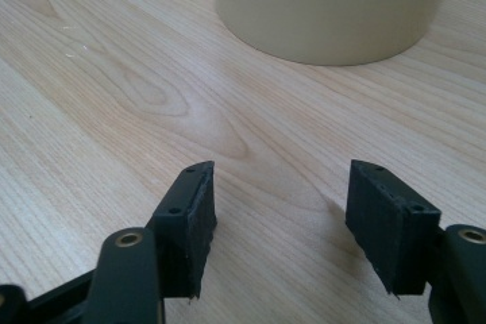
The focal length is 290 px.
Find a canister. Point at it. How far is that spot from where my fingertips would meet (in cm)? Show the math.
Where the fingertips would meet: at (279, 179), depth ≈ 11.2 cm
Canister: at (321, 27), depth ≈ 13.3 cm
Ahead = object depth - fingertip depth = 13.3 - 11.2 = 2.1 cm
Right of the fingertips ≈ 2.1 cm
Down from the fingertips ≈ -6.8 cm
Distance = sqrt(ahead^2 + right^2 + down^2) = sqrt(2.1^2 + 2.1^2 + (-6.8)^2) = 7.4 cm
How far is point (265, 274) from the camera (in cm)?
9.9
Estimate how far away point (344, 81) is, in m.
0.15
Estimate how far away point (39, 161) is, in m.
0.12
